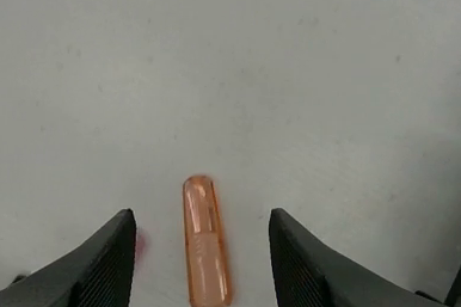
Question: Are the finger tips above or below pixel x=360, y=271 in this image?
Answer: above

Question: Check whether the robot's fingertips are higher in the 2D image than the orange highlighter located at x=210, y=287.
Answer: yes

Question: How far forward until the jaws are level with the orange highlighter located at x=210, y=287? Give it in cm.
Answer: 3.8

